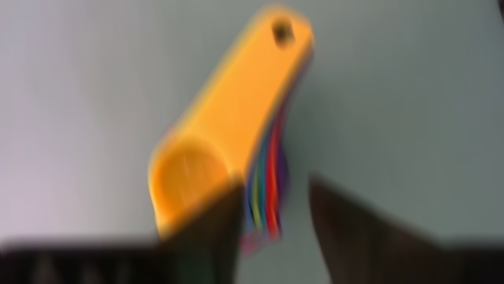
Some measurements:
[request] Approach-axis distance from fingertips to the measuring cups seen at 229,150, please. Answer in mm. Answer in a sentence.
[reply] The approach-axis offset between the TCP and the measuring cups seen at 229,150 is 11 millimeters.
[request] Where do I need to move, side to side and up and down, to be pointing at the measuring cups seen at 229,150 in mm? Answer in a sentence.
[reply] Lining the jaws up with the measuring cups seen at 229,150 requires a translation of 21 millimeters left and 14 millimeters up.
